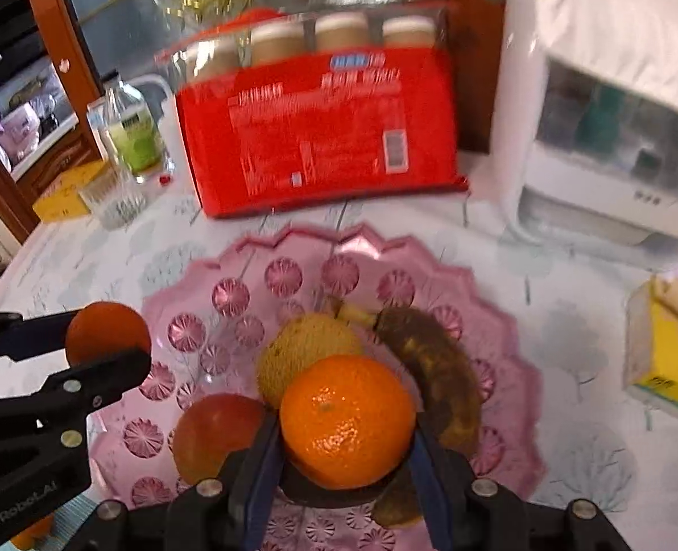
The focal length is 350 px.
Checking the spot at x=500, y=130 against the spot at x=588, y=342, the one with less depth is the spot at x=588, y=342.
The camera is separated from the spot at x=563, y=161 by 22.5 cm.
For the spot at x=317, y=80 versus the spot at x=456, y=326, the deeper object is the spot at x=317, y=80.
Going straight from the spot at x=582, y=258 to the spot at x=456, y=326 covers 20.8 cm.
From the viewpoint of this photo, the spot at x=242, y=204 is 35.7 cm away.
